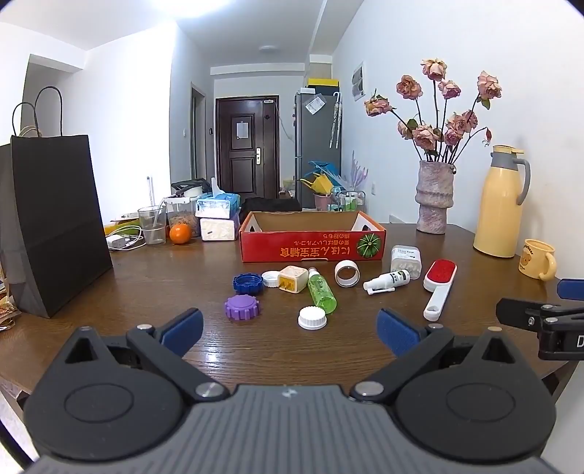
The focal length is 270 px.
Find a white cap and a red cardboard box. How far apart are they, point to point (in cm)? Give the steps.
White cap: pixel (313, 318), depth ≈ 36.6 cm
Red cardboard box: pixel (268, 236), depth ≈ 57.8 cm
Gap in the image plane ≈ 14.2 cm
Depth gap = 57.8 − 36.6 = 21.2 cm
Straight-line distance = √(gap in the image plane² + depth gap²) = √(14.2² + 21.2²) = 25.5 cm
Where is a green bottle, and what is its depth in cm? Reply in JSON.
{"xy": [323, 298], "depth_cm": 39.8}
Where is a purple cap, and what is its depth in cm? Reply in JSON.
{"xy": [242, 306], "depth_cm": 39.0}
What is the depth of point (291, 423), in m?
0.048
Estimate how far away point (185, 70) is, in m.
2.805
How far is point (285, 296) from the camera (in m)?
0.457
